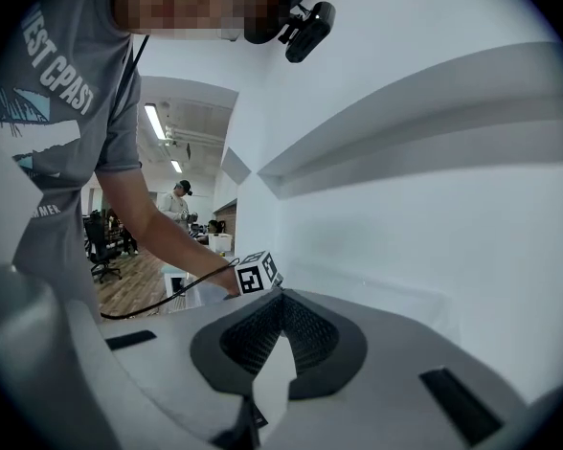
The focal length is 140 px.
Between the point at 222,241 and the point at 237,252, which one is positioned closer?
the point at 237,252

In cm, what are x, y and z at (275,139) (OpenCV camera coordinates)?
(-2.8, -38.4, 59.2)

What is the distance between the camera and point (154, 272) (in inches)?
88.00

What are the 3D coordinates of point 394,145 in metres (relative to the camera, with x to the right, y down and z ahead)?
(0.306, -0.215, 0.300)

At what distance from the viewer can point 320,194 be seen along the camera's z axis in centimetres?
55.8

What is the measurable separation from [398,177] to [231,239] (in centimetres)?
176.4

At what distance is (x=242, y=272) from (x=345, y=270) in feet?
1.099

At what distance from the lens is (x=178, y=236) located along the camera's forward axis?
278 mm

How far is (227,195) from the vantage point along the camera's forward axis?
199.9 centimetres

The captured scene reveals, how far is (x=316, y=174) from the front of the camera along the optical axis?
1.890 ft

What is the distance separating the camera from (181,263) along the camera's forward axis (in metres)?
0.279

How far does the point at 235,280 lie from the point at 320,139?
1.557 feet

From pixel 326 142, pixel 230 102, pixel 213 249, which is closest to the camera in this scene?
pixel 326 142

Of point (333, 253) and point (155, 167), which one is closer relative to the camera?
point (333, 253)

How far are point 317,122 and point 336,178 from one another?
20.7 centimetres

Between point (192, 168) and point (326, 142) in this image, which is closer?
point (326, 142)

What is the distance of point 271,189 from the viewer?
0.829 m

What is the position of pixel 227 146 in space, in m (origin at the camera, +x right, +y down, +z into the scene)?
(-0.320, -0.461, 0.766)

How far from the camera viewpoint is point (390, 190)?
1.065ft

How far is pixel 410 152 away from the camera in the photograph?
10.60 inches

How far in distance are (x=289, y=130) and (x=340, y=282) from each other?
581mm

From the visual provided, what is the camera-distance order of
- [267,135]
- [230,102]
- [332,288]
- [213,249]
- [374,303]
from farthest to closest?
1. [213,249]
2. [230,102]
3. [267,135]
4. [332,288]
5. [374,303]

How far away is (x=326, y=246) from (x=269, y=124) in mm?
665
